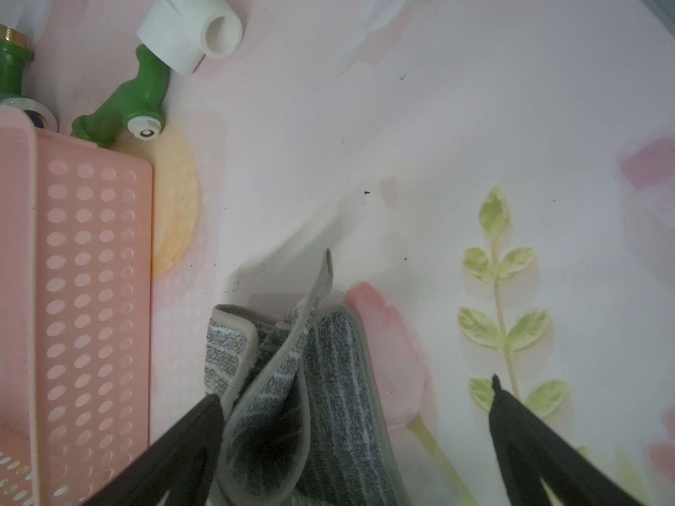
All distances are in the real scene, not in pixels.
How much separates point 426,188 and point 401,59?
0.268ft

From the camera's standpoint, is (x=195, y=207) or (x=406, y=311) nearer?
(x=406, y=311)

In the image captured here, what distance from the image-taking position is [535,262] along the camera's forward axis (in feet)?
0.552

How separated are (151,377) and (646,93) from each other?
0.424m

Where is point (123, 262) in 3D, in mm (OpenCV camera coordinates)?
(-178, 8, 249)

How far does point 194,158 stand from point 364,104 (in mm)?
152

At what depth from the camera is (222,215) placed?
0.799 ft

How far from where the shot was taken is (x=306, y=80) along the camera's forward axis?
0.687ft

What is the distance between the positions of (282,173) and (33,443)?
0.245m

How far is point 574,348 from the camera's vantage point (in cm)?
16.5

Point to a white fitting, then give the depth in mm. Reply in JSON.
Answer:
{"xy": [191, 36], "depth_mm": 203}

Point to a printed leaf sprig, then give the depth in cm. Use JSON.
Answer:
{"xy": [501, 306], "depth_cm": 17.7}

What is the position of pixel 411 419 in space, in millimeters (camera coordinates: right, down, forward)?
(54, 112, 203)

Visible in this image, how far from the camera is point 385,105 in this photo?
0.628 ft

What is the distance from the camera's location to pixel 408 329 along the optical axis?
19.8 cm

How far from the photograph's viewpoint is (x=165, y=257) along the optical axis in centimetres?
26.9

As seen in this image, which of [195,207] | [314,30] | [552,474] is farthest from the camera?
[195,207]

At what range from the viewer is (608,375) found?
16.0cm

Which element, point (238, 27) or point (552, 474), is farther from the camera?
point (238, 27)
